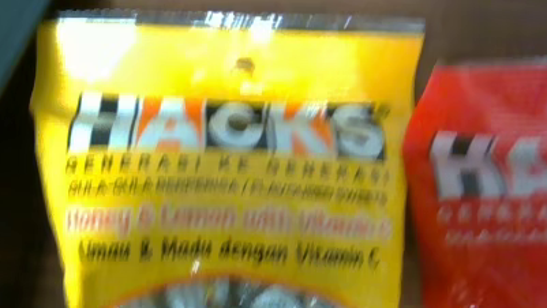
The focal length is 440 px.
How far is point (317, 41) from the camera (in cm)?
12.7
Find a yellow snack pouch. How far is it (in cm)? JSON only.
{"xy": [221, 117], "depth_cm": 12.4}
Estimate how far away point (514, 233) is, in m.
0.117
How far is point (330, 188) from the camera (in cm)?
12.1
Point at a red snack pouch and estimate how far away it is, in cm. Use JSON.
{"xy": [536, 134], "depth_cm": 12.1}
